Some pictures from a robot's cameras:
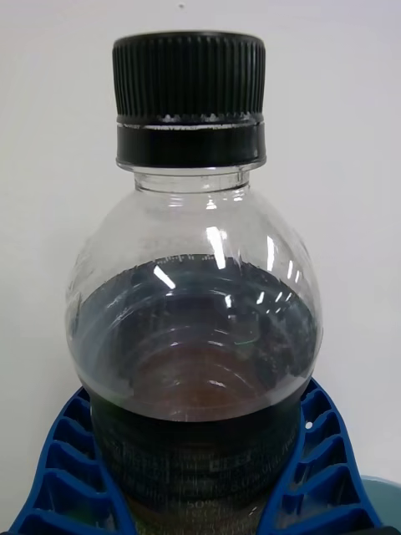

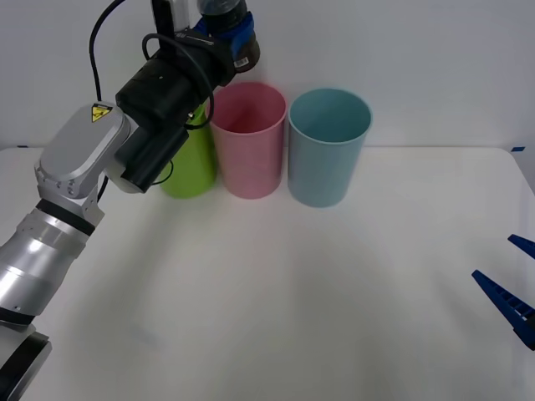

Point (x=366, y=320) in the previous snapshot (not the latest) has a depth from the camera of 286 millimetres.
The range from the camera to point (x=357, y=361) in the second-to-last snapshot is 287 millimetres.
